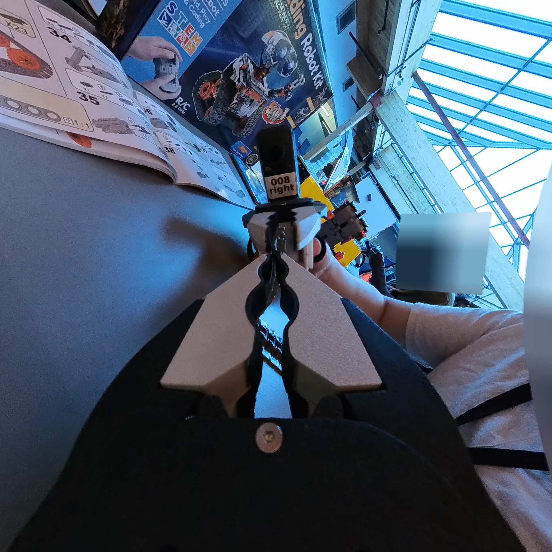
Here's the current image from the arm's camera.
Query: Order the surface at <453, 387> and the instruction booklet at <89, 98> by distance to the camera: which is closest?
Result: instruction booklet at <89, 98>
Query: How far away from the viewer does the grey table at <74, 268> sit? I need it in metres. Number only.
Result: 0.115
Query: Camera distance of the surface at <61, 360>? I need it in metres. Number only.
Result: 0.093
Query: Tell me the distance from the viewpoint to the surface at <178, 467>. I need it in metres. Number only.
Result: 0.046
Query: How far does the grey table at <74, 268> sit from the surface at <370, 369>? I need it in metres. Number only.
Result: 0.139
